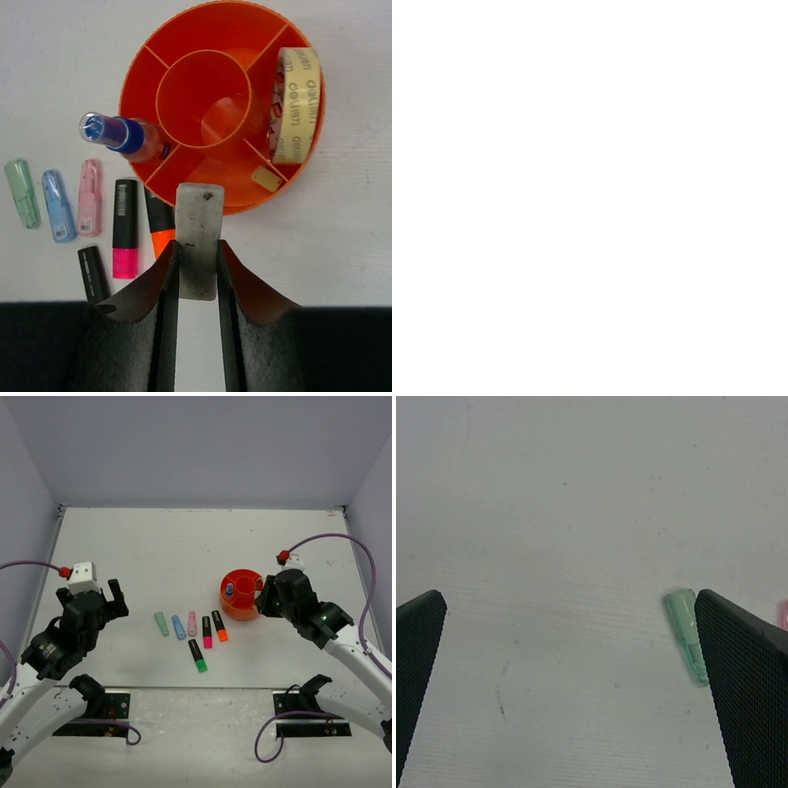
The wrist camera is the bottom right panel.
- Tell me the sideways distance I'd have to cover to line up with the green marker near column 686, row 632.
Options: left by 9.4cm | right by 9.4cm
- right by 9.4cm
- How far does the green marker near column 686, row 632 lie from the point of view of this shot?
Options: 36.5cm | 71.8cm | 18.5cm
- 36.5cm
